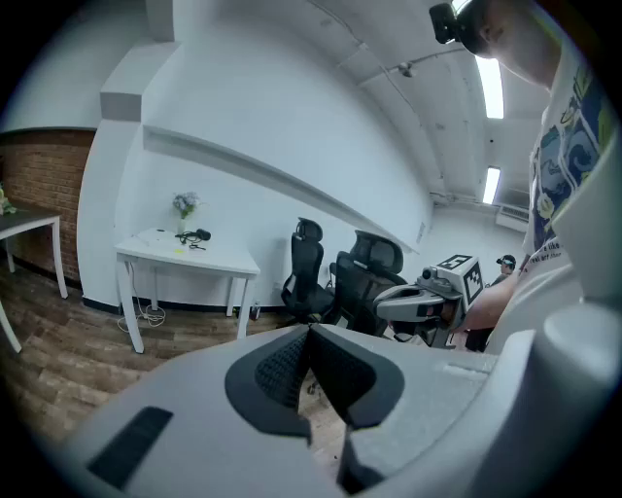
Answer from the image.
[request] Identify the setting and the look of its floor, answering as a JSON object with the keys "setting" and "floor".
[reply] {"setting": "indoor office-like room", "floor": "brown wood-look planks"}
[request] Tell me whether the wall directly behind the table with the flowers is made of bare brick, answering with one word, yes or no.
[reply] No
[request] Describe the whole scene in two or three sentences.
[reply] A wide, fisheye view shows a white-walled room with a wood-look floor, where a white table holds a vase of flowers and a dark object with cables, and black mesh office chairs stand nearby. A person in a patterned white shirt, wearing a device on their head, is close to the camera on the right, with a second handheld gripper bearing black-and-white markers beside them. The camera's own gripper, with dark textured fingers, fills the bottom of the view, and another person in a cap is in the background.
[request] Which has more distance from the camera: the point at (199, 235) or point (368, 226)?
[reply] I think point (368, 226).
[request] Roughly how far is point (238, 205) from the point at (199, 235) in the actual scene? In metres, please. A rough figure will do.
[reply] Roughly 0.4 m in a straight line.
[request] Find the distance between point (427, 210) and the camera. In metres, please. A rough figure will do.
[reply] Looks like 3.6 m.
